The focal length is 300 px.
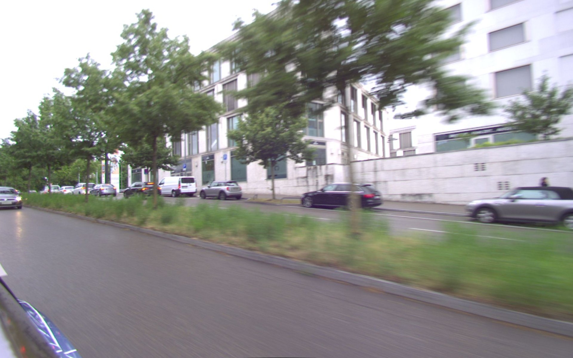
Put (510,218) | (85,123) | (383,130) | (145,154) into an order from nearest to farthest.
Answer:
(510,218) < (85,123) < (145,154) < (383,130)

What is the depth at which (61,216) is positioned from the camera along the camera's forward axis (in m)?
14.1

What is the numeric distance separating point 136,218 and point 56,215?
717 centimetres

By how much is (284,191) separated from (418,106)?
22.1 metres

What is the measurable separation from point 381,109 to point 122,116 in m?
8.10

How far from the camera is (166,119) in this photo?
1130 cm

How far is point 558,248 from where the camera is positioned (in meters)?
4.45

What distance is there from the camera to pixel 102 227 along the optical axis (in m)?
10.0

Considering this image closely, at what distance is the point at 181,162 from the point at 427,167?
82.2 feet

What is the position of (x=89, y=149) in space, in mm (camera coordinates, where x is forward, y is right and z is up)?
(15506, -10054, 1472)

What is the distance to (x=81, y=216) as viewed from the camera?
12812 millimetres

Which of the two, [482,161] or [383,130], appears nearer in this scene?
[482,161]

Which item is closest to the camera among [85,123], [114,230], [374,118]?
[114,230]

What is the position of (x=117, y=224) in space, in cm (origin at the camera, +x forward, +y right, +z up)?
(1015, -562, -155)

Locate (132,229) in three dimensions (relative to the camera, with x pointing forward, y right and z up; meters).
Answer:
(9.30, -4.69, -1.56)

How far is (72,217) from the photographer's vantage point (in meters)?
13.5

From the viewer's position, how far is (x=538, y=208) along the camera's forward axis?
33.7ft

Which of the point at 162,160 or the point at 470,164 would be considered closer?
the point at 470,164

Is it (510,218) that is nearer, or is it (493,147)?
(510,218)

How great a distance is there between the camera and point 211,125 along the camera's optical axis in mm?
10971

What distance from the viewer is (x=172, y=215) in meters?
8.92

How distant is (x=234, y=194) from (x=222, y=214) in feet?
44.5

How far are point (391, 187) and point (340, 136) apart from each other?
11559 millimetres
